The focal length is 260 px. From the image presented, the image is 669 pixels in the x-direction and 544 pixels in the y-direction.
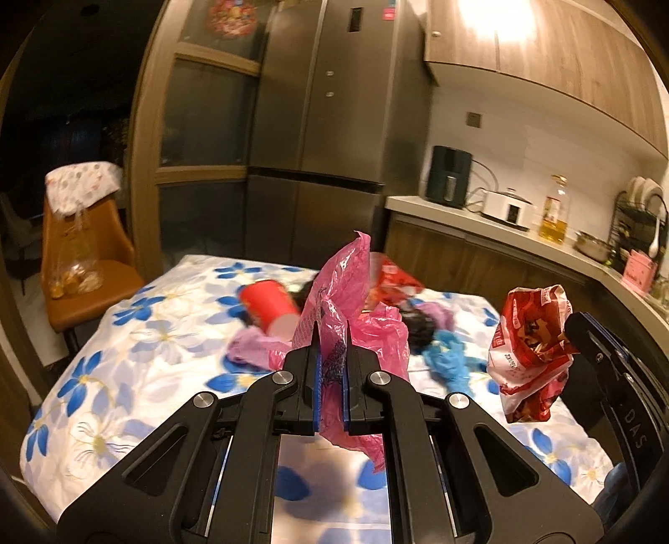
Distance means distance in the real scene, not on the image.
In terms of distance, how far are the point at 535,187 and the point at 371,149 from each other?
1.022 m

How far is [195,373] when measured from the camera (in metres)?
0.243

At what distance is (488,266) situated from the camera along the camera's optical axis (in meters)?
0.849

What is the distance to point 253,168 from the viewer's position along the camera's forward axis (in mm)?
1186

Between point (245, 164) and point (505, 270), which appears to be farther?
point (245, 164)

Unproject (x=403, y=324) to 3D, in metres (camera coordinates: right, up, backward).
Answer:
(0.040, -0.032, -0.137)

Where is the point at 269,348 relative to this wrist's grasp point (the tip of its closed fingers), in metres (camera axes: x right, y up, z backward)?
(-0.072, -0.061, -0.150)

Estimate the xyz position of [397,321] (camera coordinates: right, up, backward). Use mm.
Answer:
(37, -31, -139)

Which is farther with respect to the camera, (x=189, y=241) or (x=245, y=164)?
(x=245, y=164)

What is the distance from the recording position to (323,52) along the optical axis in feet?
2.632

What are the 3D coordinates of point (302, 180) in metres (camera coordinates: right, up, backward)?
(-0.122, 0.364, -1.038)

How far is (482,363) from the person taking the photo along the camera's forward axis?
1.080 ft

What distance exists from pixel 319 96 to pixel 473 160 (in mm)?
923

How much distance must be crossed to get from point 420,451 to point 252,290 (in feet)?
1.091

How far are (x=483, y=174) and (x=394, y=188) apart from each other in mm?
640

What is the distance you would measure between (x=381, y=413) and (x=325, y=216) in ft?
3.247

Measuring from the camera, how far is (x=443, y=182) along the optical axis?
3.620 feet

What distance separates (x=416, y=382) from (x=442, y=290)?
771 millimetres

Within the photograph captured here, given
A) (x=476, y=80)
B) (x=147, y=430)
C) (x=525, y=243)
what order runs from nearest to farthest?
1. (x=147, y=430)
2. (x=525, y=243)
3. (x=476, y=80)

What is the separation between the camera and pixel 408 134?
1.002m

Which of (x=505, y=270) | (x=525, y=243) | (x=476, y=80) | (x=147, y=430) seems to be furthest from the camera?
(x=476, y=80)

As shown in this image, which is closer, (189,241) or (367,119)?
(367,119)

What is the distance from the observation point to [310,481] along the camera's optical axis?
15.9cm

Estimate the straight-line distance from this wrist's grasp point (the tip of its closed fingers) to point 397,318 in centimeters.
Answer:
4.1

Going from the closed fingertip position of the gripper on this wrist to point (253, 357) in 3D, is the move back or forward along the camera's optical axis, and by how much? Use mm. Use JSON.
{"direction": "forward", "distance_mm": 139}

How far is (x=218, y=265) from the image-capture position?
53.5 cm

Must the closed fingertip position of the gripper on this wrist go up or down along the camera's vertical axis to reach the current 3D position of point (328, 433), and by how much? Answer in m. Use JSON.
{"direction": "down", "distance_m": 0.046}
